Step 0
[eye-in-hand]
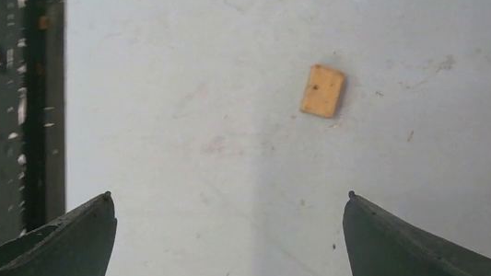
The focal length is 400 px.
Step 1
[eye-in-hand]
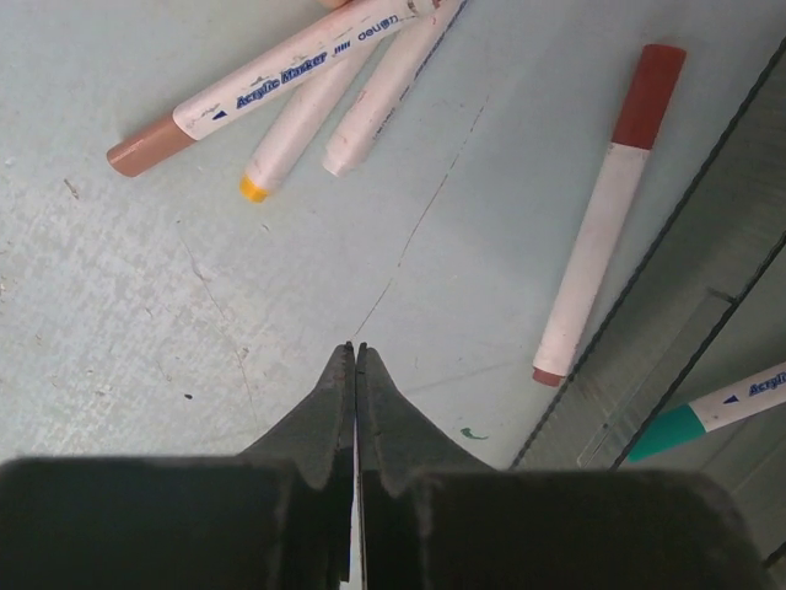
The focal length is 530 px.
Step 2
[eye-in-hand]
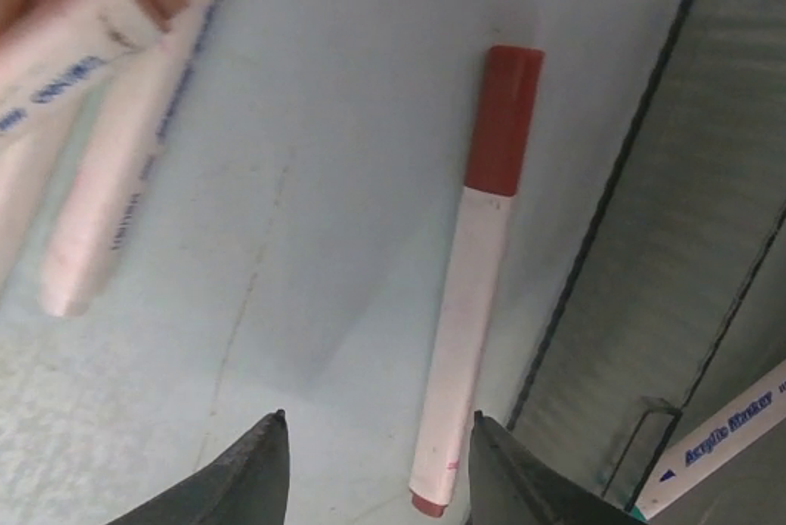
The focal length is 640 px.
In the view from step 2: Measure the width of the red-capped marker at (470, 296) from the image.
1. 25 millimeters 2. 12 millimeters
2.
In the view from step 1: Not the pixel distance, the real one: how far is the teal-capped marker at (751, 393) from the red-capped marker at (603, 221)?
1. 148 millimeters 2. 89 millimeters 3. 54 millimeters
2.
